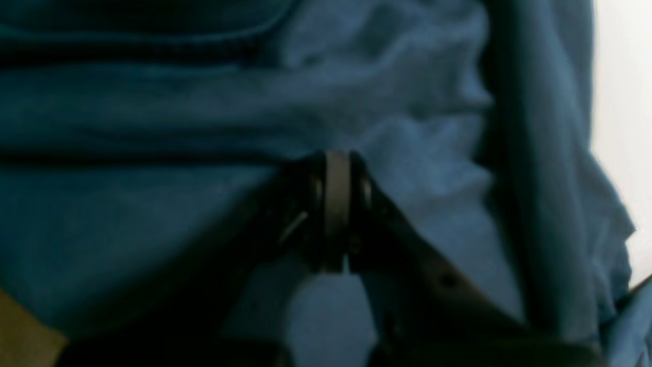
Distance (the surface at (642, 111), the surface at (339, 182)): 23.8 cm
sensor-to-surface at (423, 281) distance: 5.9 cm
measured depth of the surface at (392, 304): 7.4 cm
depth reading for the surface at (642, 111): 19.0 cm
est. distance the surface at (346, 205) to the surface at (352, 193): 0.4 cm
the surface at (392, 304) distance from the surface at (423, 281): 1.8 cm
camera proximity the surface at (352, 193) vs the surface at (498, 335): the surface at (498, 335)
